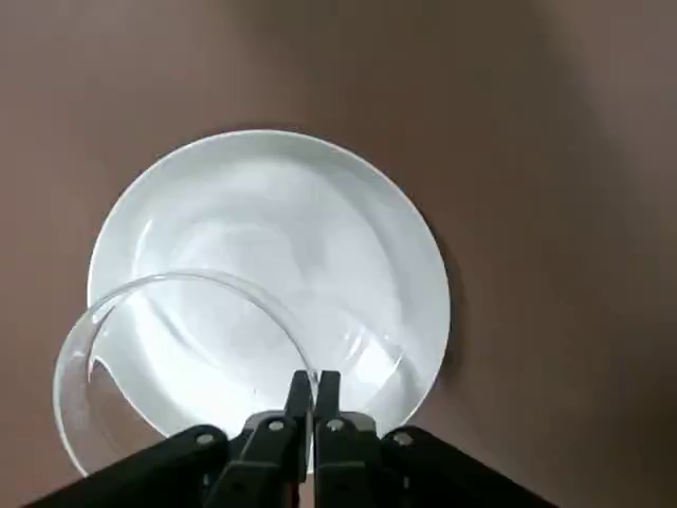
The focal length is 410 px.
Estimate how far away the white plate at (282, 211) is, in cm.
20.4
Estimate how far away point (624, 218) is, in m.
0.21
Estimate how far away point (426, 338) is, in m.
0.22
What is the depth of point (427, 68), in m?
0.20
